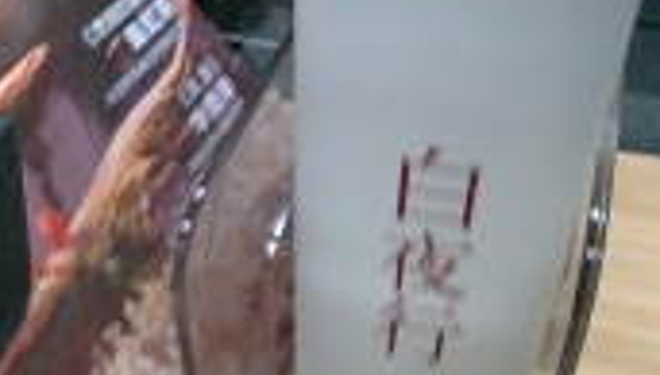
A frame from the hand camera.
Is the spot at (306, 48) nearer than 0.2 m to the camera or not?
Answer:
Yes
Need depth of the spot at (345, 280) from the camera. Report lengths in m.
Answer:
Approx. 0.121 m
So how far away from us is the spot at (573, 187) in this picture? Report lengths in m.
Answer:
Approx. 0.111 m
